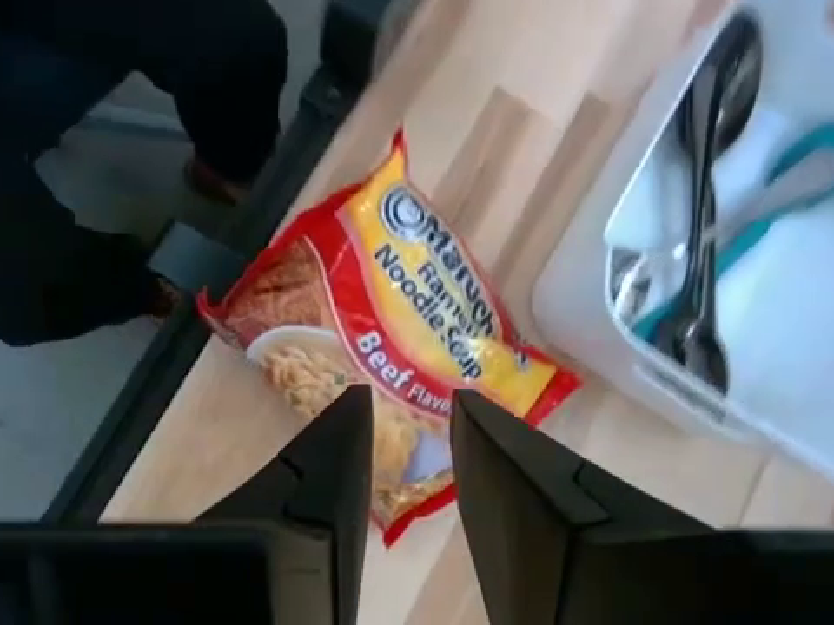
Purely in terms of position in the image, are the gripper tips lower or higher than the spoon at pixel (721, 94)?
lower

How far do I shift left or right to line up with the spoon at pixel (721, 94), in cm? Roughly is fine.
16 centimetres right

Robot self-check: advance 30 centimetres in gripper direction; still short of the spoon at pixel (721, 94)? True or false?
false

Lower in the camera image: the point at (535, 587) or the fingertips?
the point at (535, 587)

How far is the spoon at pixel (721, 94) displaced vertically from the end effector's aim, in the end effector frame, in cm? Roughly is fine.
6 centimetres up

